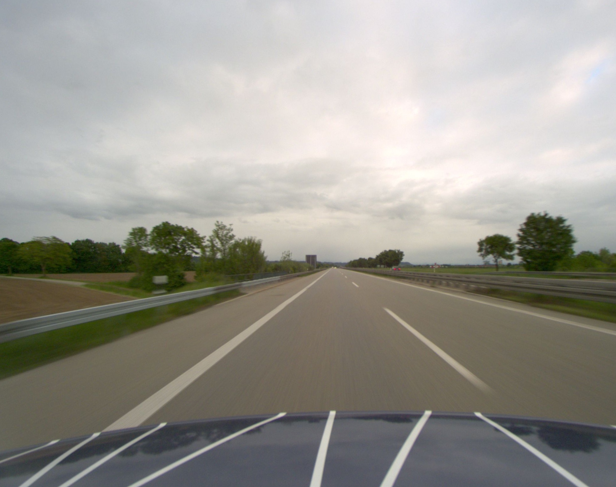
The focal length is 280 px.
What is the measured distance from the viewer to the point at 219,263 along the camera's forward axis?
43391 mm

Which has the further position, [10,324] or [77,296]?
[77,296]

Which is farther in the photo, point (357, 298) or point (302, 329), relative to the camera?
point (357, 298)

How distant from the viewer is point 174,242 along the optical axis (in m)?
55.0

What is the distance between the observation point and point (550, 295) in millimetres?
8465

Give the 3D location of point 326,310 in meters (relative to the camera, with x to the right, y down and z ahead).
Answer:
(0.74, 2.58, 10.67)

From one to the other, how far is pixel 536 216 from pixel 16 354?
49.9 meters

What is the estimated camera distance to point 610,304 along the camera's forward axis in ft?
21.0

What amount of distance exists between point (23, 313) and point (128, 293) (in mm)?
12437

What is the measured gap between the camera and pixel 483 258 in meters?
50.2

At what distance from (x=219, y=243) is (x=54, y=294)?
68.8ft

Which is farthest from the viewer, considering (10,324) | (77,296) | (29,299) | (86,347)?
(77,296)

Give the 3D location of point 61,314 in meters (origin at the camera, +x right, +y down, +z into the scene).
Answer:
(-19.79, 5.88, 24.39)

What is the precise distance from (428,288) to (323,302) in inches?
345

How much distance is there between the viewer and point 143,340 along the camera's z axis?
715 centimetres

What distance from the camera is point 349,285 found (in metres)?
22.3

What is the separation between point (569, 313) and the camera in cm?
761

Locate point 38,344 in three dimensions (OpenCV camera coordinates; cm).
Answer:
(-523, 200, 588)

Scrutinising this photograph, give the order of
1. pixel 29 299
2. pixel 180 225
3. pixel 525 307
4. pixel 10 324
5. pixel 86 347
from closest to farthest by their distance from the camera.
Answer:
pixel 86 347 < pixel 525 307 < pixel 10 324 < pixel 29 299 < pixel 180 225

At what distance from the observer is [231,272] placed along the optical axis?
42.2 meters

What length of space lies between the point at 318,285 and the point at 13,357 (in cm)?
2063

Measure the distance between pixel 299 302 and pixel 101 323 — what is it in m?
7.94

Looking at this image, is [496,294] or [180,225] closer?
[496,294]
